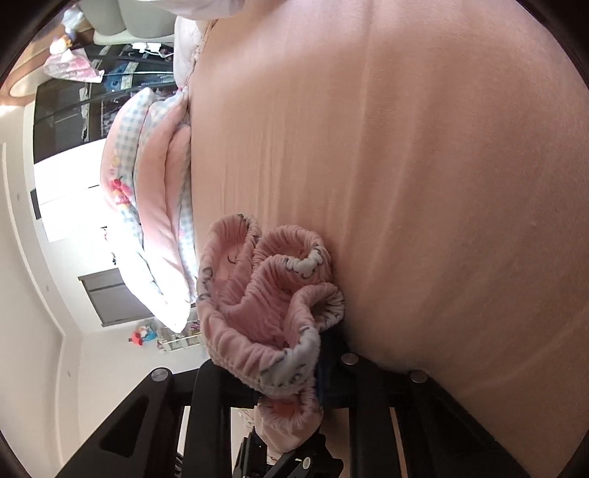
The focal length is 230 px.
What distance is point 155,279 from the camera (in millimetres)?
830

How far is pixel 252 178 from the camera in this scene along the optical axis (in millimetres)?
148

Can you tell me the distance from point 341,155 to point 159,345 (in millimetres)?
3062

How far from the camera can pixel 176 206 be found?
0.662 meters

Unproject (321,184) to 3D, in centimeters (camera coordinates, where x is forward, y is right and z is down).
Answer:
(8.0, 1.0, -2.6)

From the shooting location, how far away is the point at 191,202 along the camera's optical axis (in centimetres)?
69.2

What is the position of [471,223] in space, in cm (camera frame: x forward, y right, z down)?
(3.5, 3.5, -0.7)

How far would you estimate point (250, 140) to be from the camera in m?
0.140

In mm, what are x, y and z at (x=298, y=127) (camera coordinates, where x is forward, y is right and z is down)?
(85, 2, -54)

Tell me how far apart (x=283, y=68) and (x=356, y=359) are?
0.134 meters

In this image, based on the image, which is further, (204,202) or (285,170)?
(204,202)

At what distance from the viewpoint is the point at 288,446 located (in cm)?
7.0

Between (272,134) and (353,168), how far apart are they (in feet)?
0.220

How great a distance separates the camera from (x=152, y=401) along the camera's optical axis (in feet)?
0.146

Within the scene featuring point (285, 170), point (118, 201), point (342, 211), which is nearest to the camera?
point (342, 211)

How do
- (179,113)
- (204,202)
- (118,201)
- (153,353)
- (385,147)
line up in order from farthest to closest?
(153,353), (118,201), (179,113), (204,202), (385,147)

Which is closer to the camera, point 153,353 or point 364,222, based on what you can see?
point 364,222

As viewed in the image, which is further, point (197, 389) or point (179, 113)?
point (179, 113)

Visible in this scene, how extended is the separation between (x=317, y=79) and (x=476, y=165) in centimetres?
6.6

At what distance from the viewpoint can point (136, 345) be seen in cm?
230.6

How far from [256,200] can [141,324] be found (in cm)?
337.0

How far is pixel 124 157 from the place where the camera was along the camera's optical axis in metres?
0.505

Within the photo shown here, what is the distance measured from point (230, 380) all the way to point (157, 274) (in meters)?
0.865
